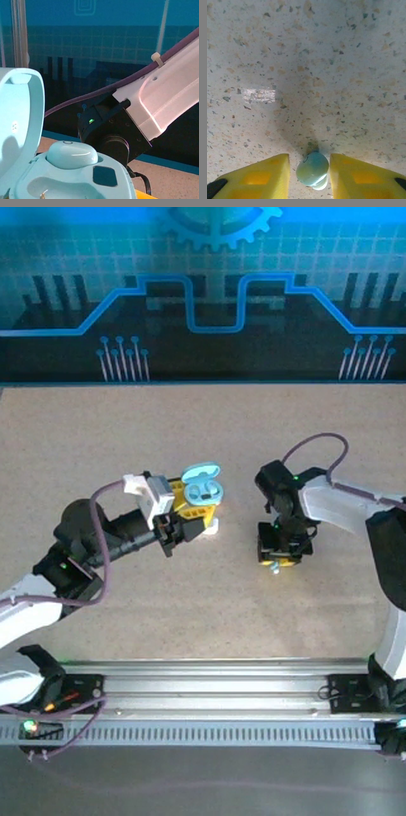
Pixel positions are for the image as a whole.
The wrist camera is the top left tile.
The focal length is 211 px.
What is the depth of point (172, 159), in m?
0.69
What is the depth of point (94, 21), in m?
0.67
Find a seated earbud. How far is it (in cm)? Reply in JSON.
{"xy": [71, 155], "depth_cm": 8.1}
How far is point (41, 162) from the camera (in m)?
0.08
